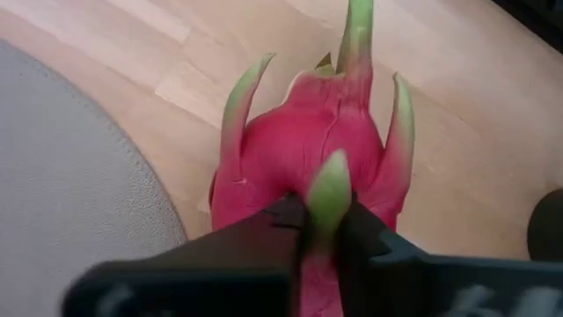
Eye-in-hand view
depth to the spot at [465, 108]: 7.5 inches
distance camera to the pink dragon fruit at [308, 167]: 3.5 inches
the spot at [281, 64] depth (from camera): 6.6 inches
farther from lens, the spot at [84, 134] or the spot at [351, 215]: The spot at [84, 134]
Distance (the pink dragon fruit at [308, 167], the spot at [27, 170]): 5.6 inches
depth at the spot at [27, 170]: 5.4 inches
the spot at [62, 76] z-depth: 5.7 inches
